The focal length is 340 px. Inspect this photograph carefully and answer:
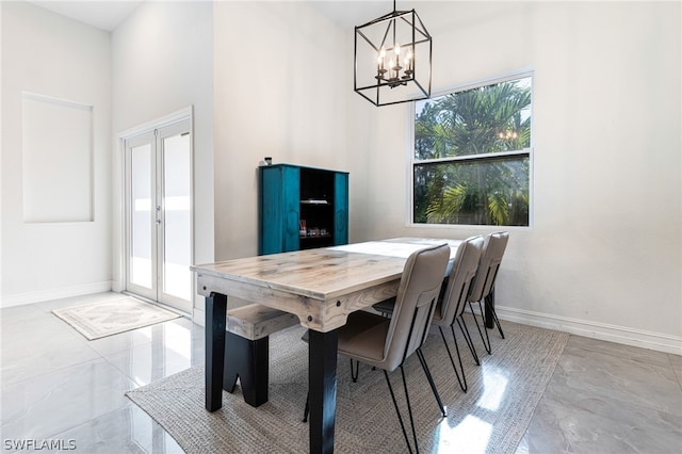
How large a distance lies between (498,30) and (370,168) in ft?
6.55

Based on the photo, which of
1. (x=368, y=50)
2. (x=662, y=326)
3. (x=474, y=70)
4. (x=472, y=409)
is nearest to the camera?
(x=472, y=409)

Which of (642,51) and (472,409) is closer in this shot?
(472,409)

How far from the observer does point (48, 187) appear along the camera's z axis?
422 centimetres

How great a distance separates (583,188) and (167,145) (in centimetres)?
423

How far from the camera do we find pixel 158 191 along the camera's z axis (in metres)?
3.93

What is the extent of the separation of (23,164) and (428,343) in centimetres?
495

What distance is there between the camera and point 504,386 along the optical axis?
2.12 metres

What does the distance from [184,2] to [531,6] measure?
338 cm

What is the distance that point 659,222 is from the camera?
8.84 ft

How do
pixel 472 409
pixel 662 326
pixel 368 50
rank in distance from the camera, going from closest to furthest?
pixel 472 409, pixel 662 326, pixel 368 50

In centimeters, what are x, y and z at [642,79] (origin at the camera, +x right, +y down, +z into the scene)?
(245, -120, 273)

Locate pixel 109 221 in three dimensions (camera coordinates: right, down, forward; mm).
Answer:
(-3226, -82, 4676)

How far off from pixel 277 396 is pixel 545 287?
8.76 feet

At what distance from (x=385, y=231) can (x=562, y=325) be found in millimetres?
2084

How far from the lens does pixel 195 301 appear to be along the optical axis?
3.38m

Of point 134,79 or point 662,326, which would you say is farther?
point 134,79

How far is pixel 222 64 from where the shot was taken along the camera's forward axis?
310 cm

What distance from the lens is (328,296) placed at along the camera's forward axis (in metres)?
1.26

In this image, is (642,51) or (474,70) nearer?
(642,51)

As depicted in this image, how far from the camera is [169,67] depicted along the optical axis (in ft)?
11.7

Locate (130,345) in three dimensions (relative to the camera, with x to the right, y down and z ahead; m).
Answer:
(-1.75, 0.99, 2.79)

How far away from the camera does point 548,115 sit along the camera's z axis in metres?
3.16
